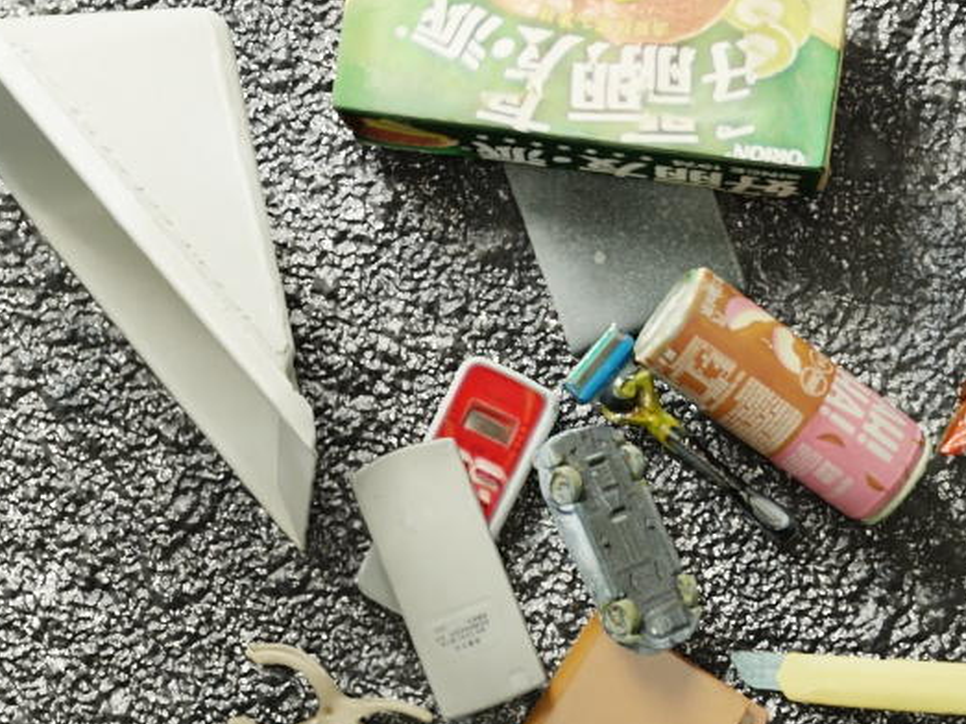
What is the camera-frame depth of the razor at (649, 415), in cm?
85.9
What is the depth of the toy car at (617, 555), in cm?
84.4
